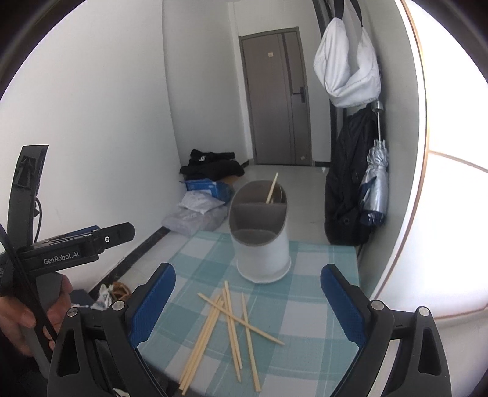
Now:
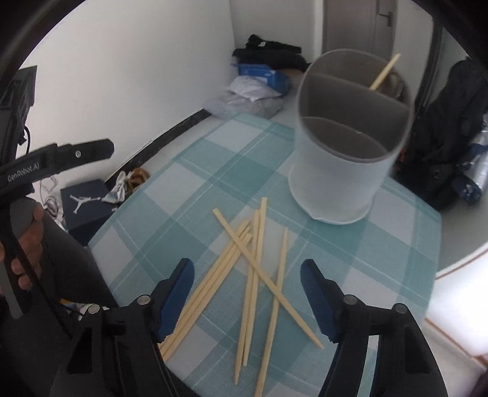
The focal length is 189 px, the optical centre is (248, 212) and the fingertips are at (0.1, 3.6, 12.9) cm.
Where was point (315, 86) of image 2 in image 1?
[237, 212]
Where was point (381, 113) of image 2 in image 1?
[273, 214]
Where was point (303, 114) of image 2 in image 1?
[233, 230]
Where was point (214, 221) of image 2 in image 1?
[199, 299]
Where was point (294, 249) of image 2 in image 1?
[250, 302]
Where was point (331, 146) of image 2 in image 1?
[250, 242]
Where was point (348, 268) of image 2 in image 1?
[286, 301]
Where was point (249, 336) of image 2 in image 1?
[238, 351]
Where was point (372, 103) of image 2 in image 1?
[267, 211]
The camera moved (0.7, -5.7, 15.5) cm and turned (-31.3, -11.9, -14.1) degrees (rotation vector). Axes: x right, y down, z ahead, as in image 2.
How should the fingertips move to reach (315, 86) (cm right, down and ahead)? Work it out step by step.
Match in image 1: (237, 212)
Lens distortion: too large to triangulate
Depth by eye ≈ 14.5 cm
Right of the camera ≈ 6.5 cm
Down from the camera ≈ -12.2 cm
From the fingertips = (right, down, depth) − fingertips = (6.5, -12.2, 14.5) − (0.1, 3.6, 12.9) = (6.4, -15.8, 1.6) cm
Is that point where the fingertips would close? no
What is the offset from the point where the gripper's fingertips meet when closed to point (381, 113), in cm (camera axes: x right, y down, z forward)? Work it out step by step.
Match in image 1: (273, 214)
Lens distortion: too large to triangulate
Depth by eye ≈ 12.6 cm
Right of the camera ≈ 12.4 cm
Down from the camera ≈ -9.3 cm
From the fingertips = (right, down, depth) − fingertips = (12.4, -9.3, 12.6) − (0.1, 3.6, 12.9) = (12.3, -12.9, -0.3) cm
Is that point where the fingertips would close? no
